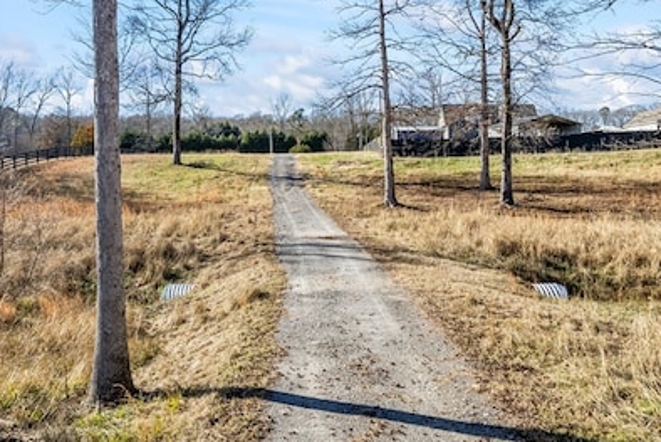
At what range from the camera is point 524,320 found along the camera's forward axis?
7820 millimetres

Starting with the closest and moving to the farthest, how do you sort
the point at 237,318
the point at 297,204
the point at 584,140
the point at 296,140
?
the point at 237,318 → the point at 297,204 → the point at 584,140 → the point at 296,140

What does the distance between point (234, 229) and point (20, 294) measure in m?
6.33

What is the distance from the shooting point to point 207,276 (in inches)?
502

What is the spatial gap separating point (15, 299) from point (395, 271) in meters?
7.76

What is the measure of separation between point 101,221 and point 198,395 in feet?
6.82

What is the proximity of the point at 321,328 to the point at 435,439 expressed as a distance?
10.7 feet

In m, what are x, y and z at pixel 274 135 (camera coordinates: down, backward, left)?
(-8.07, -52.25, 5.29)

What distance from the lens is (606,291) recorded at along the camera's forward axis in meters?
11.5

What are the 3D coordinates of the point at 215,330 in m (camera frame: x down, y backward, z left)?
(1.61, -8.61, 1.73)

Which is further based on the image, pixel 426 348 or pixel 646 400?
pixel 426 348

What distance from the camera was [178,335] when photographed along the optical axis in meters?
9.11

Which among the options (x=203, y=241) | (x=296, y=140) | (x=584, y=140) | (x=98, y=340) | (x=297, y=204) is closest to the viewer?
(x=98, y=340)

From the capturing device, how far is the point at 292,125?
253 feet

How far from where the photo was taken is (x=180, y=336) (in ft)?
29.4

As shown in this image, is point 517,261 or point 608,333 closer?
point 608,333

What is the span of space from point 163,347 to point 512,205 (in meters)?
14.4

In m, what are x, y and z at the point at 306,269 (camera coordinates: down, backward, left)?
(0.97, -11.69, 0.51)

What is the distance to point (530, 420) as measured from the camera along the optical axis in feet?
16.9

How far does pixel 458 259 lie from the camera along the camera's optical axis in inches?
496

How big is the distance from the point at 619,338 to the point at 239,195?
778 inches

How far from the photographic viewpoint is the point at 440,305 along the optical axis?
28.8ft

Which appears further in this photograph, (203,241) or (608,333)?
(203,241)
